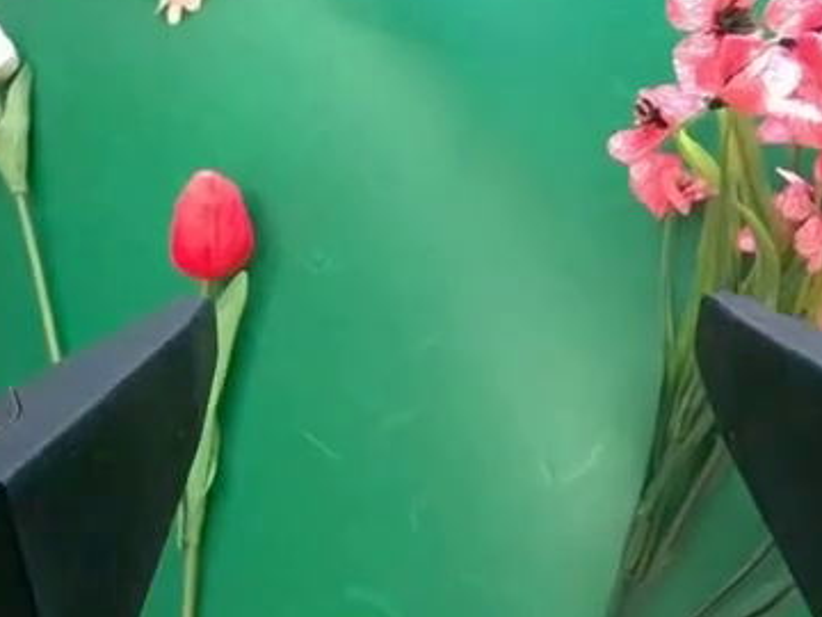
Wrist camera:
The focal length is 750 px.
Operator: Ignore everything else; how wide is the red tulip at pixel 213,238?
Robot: ~3.4 cm
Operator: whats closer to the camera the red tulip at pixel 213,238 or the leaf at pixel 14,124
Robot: the red tulip
